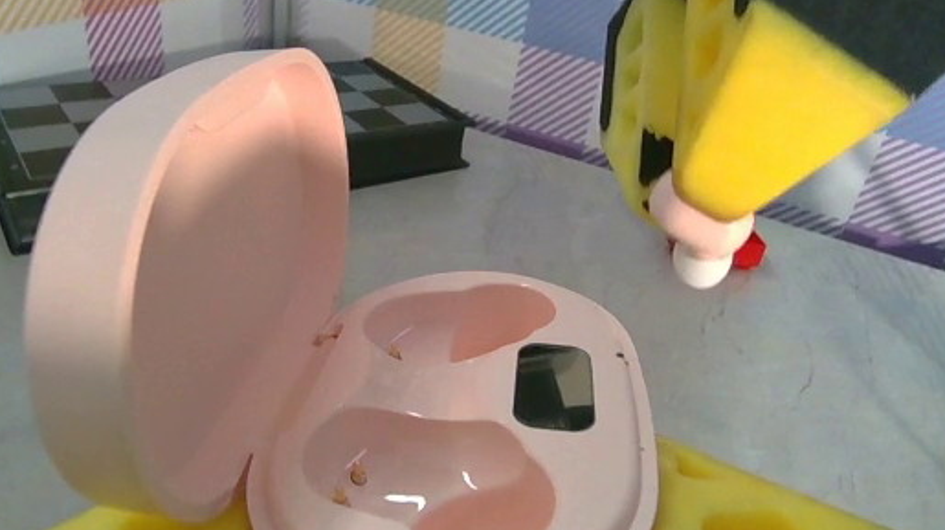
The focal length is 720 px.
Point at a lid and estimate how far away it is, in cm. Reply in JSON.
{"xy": [188, 265], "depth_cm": 7.4}
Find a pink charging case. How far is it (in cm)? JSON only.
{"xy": [422, 518], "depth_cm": 6.6}
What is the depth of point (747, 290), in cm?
51.6
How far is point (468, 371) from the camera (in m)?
0.081
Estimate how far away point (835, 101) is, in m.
0.127
